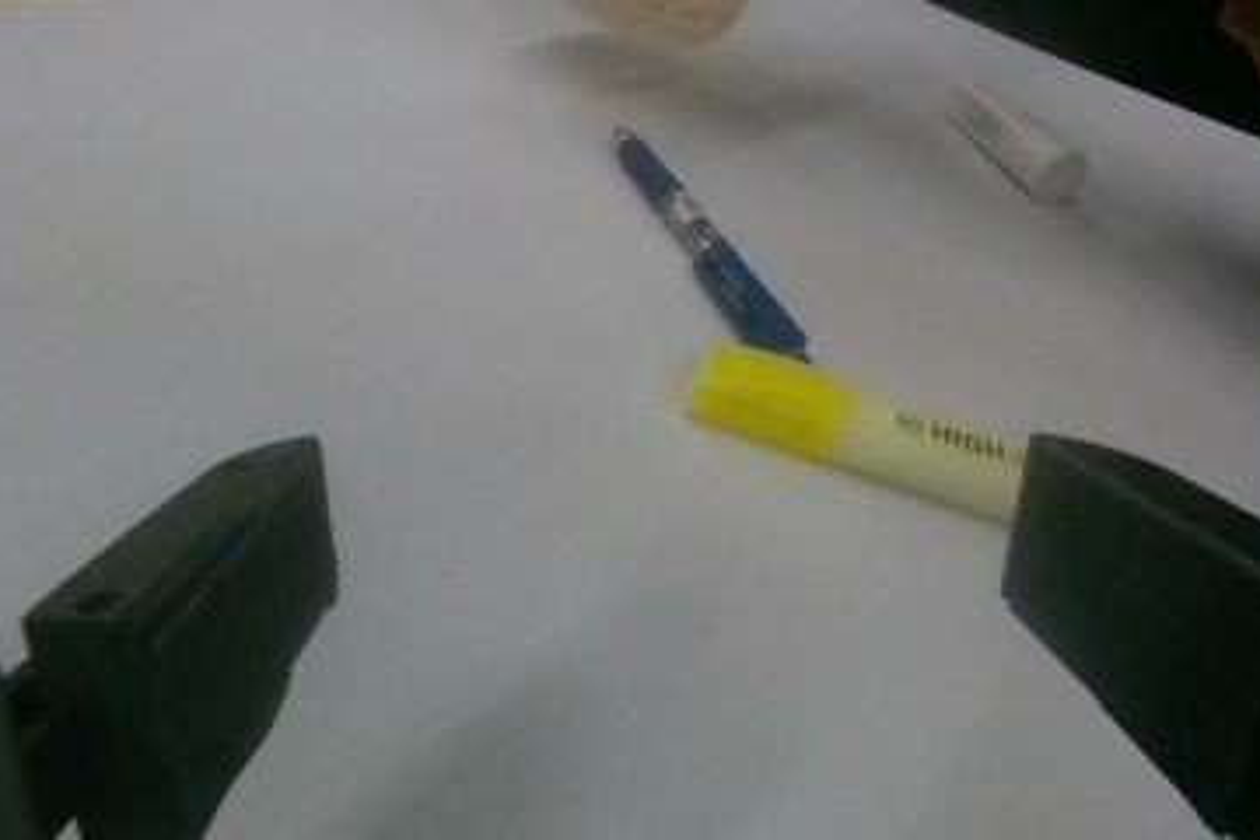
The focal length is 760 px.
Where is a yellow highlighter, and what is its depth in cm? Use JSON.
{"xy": [761, 393], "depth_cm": 19.9}
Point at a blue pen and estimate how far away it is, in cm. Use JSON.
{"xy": [761, 323], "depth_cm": 23.1}
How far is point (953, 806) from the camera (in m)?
0.144
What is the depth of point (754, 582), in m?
0.174
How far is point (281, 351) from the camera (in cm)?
20.2
